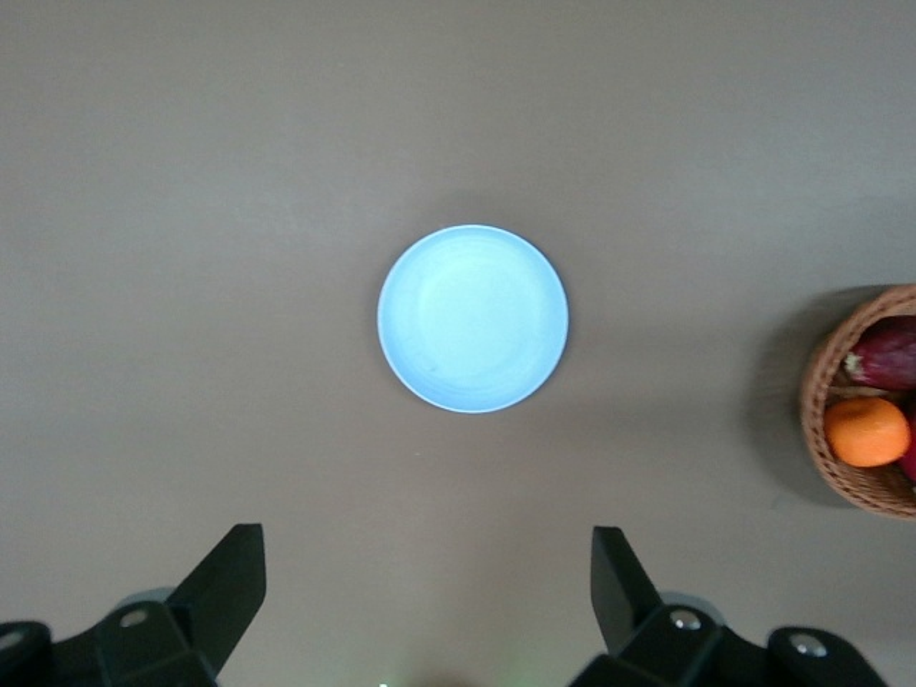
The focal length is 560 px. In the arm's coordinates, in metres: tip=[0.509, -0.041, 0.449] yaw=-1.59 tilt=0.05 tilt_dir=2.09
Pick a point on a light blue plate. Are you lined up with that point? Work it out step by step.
Light blue plate: pixel (473, 304)
Where the gripper would land: (472, 359)
Gap right in the image ≈ 0.002 m
Gap up in the image ≈ 0.061 m
Image right, in the arm's axes = (cos(yaw), sin(yaw)) = (cos(-1.59), sin(-1.59)) = (-0.019, -1.000)
Image up, in the arm's axes = (-sin(yaw), cos(yaw)) = (1.000, -0.019)
Move = gap right × image right + gap up × image up = 0.002 × (-0.019, -1.000) + 0.061 × (1.000, -0.019) = (0.061, -0.003) m
New position = tip + move = (0.509, -0.041) + (0.061, -0.003) = (0.570, -0.044) m
Length of the move = √(0.061² + (-0.003)²) = 0.061 m
Lined up (within 0.02 m)? 0.061 ≥ 0.02, so no
